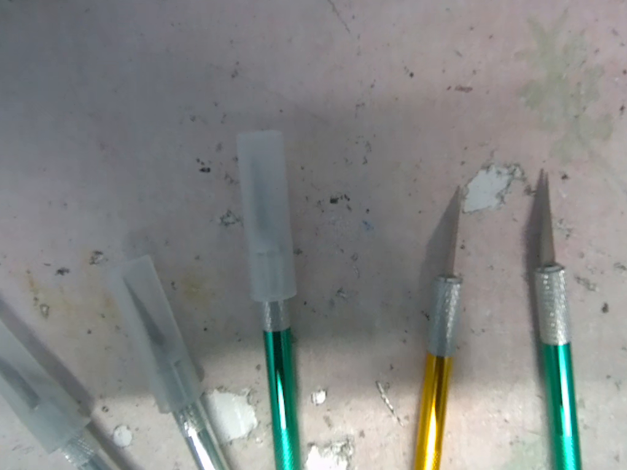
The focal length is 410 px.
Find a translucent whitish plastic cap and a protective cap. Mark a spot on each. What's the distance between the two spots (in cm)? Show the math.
Translucent whitish plastic cap: pixel (38, 399), depth ~ 11.4 cm
Protective cap: pixel (136, 289), depth ~ 11.0 cm
Difference across the image ~ 4.1 cm
Depth difference = 11.4 - 11.0 = 0.4 cm
Straight-line distance = sqrt(difference across the image**2 + depth difference**2) = sqrt(4.1**2 + 0.4**2) = 4.1 cm
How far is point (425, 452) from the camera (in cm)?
12.0
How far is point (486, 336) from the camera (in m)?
0.119
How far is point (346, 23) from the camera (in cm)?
10.2
